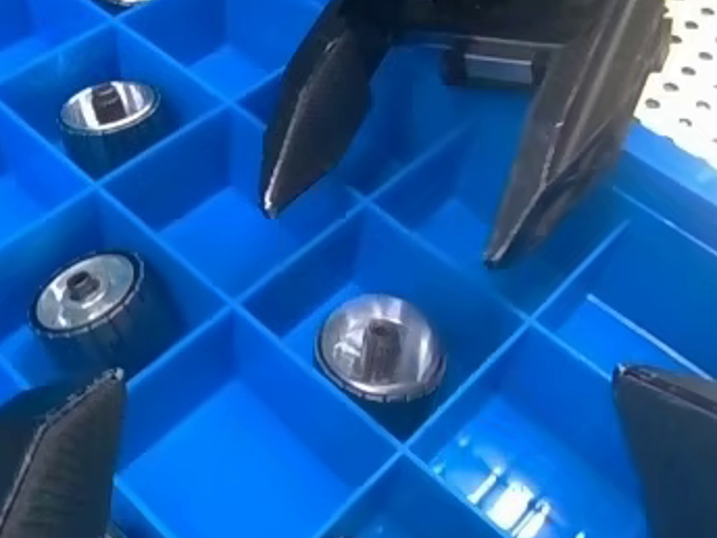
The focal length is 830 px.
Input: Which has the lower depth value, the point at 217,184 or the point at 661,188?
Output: The point at 661,188.
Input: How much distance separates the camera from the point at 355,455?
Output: 21.1 centimetres.
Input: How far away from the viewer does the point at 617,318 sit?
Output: 26.3 centimetres.
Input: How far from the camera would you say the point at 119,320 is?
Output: 21.6 centimetres.
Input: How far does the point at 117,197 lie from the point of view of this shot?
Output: 24.1 centimetres.
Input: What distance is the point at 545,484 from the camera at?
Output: 22.5 centimetres.
